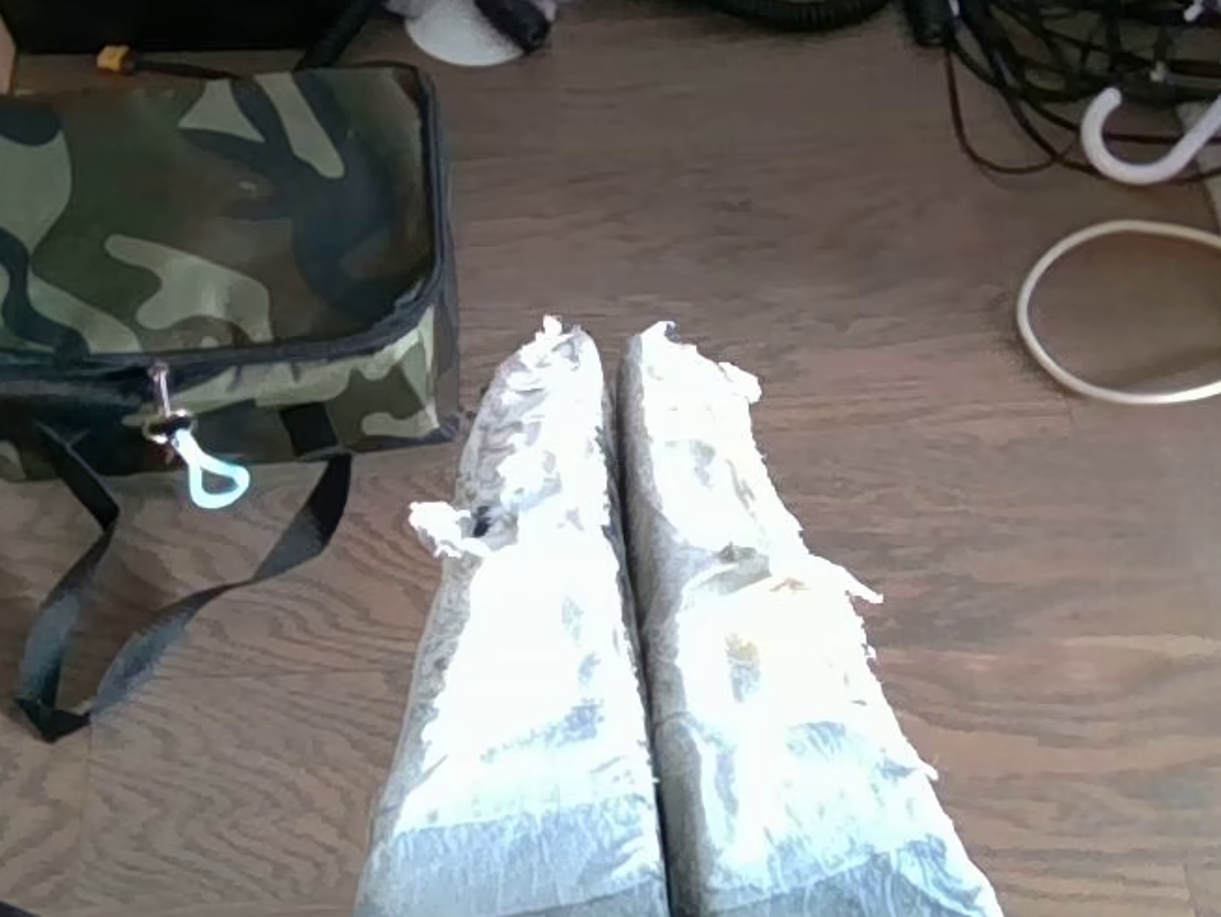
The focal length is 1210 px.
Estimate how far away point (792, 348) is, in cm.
80.9
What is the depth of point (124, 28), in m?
0.936
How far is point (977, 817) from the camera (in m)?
0.667
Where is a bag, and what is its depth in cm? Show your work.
Position in the image: (165, 284)
Edges: (137, 78), (201, 608)
Size in pixels = √((201 - 137)² + (608 - 78)²) = 534 px
Actual size ≈ 32.0 cm
Distance = focal length · actual size / size in pixels = 1210 · 32.0 / 534 = 72.5 cm
